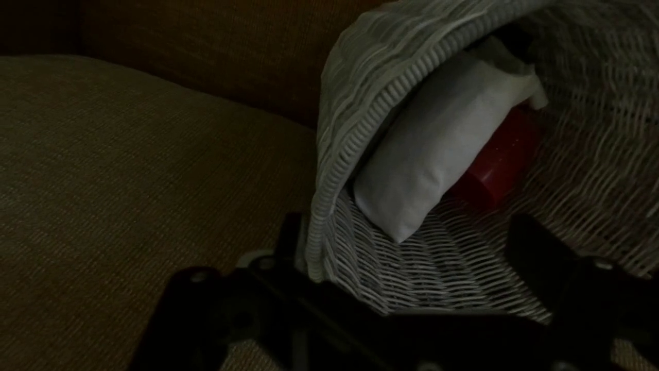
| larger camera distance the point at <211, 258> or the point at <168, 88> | the point at <168, 88> |
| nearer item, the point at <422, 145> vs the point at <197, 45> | the point at <422, 145> |
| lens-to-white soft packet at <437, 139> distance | 29.8 centimetres |
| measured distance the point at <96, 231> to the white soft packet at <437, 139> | 27.7 centimetres |
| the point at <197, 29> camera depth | 50.4 centimetres |
